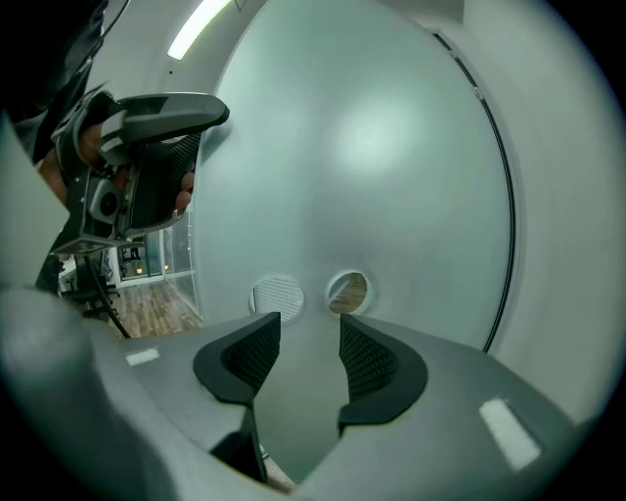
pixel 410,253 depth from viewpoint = 11.4 centimetres
